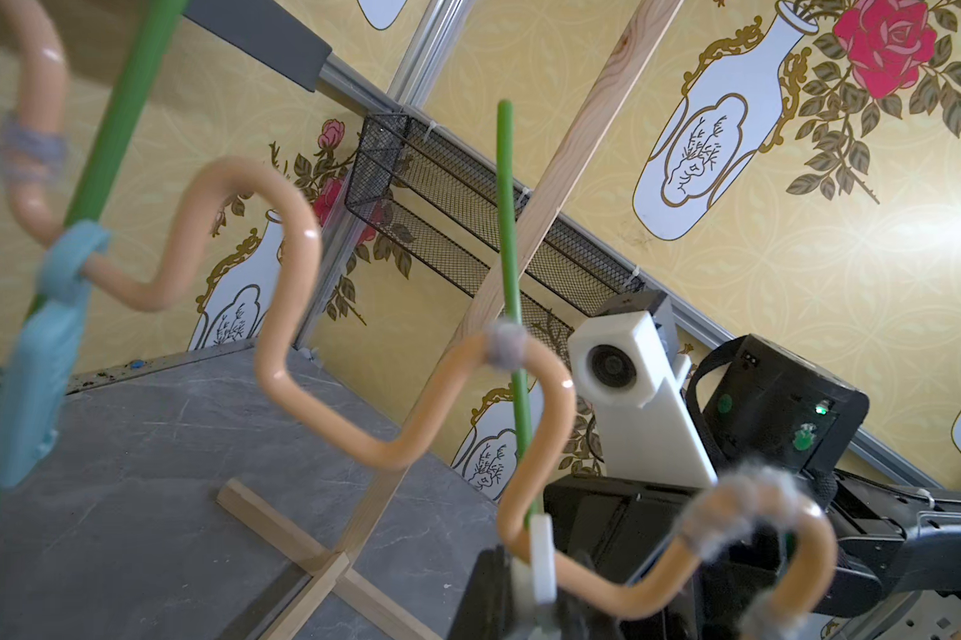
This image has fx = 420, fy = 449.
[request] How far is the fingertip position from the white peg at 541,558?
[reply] Roughly 1.8 centimetres.
